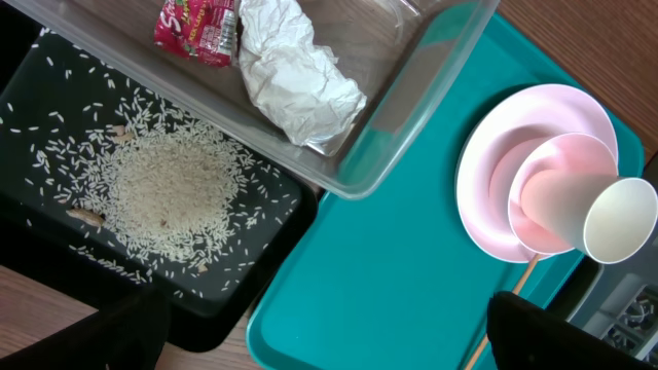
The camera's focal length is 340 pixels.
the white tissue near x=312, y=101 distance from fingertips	19.1 centimeters.
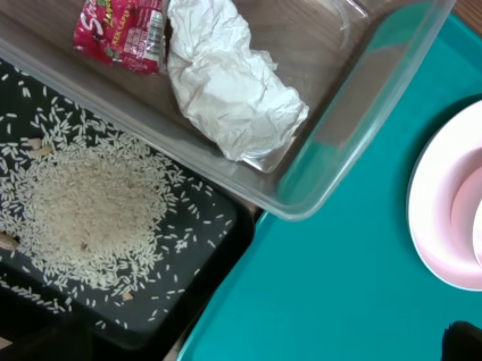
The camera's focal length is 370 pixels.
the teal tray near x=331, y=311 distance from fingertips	28.2 centimeters.
